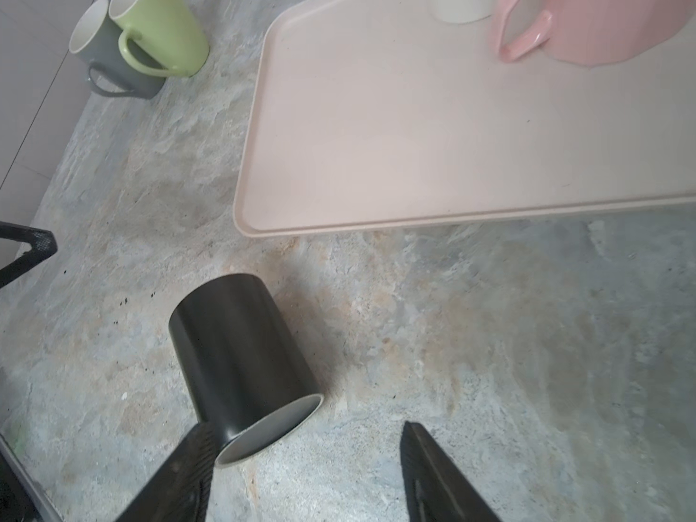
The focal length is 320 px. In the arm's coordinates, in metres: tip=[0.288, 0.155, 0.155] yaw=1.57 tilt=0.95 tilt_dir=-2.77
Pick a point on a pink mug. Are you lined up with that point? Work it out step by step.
Pink mug: pixel (620, 1)
Spot straight below the gripper: (407, 416)
Offset right in the picture ≈ 0.156 m
Offset up in the picture ≈ 0.210 m
Picture right, in the arm's axes = (cos(yaw), sin(yaw)) = (cos(1.57), sin(1.57)) = (0.001, 1.000)
Picture up, in the arm's axes = (-sin(yaw), cos(yaw)) = (-1.000, 0.001)
Move = offset right * picture right + offset up * picture up = 0.156 * (0.001, 1.000) + 0.210 * (-1.000, 0.001) = (-0.210, 0.156) m
Goal = tip + move = (0.288, 0.155) + (-0.210, 0.156) = (0.078, 0.311) m
Length of the move = sqrt((-0.210)^2 + 0.156^2) = 0.262 m
Lined up (within 0.02 m)? 0.262 >= 0.02, so no
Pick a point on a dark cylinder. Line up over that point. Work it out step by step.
Dark cylinder: pixel (253, 386)
Spot straight below the gripper: (407, 416)
Offset right in the picture ≈ -0.082 m
Offset up in the picture ≈ 0.016 m
Picture right, in the arm's axes = (cos(yaw), sin(yaw)) = (cos(1.57), sin(1.57)) = (0.001, 1.000)
Picture up, in the arm's axes = (-sin(yaw), cos(yaw)) = (-1.000, 0.001)
Move = offset right * picture right + offset up * picture up = -0.082 * (0.001, 1.000) + 0.016 * (-1.000, 0.001) = (-0.016, -0.082) m
Goal = tip + move = (0.288, 0.155) + (-0.016, -0.082) = (0.272, 0.073) m
Length of the move = sqrt((-0.016)^2 + (-0.082)^2) = 0.084 m
Lined up already (within 0.02 m)? 0.084 >= 0.02, so no
